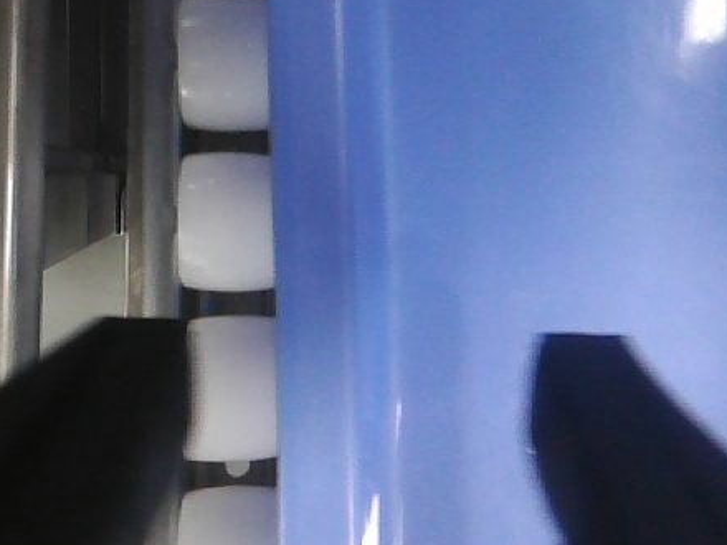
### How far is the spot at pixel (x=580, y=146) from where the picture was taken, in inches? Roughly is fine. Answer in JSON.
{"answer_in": 8}

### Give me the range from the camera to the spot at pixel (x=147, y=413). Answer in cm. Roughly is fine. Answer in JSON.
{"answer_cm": 9}

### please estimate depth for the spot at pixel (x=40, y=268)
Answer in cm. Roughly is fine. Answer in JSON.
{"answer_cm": 20}

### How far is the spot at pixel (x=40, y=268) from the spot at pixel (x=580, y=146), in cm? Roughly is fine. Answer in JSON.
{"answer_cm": 14}

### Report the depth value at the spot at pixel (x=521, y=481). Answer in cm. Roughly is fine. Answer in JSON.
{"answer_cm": 21}

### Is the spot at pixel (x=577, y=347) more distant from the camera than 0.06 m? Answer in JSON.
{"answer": true}

